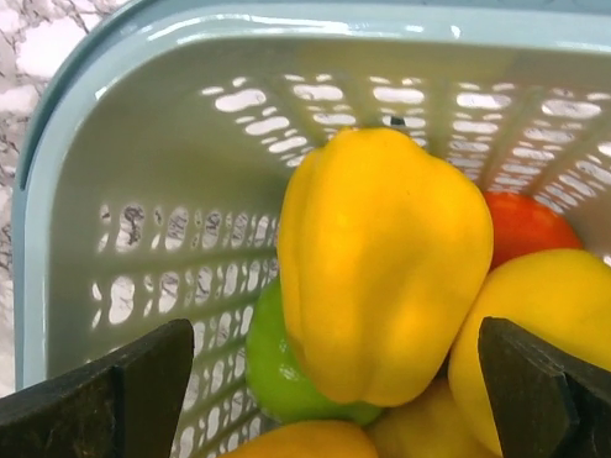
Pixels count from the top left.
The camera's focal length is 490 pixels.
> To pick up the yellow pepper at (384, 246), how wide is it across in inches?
2.7
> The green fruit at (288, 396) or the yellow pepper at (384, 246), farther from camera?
green fruit
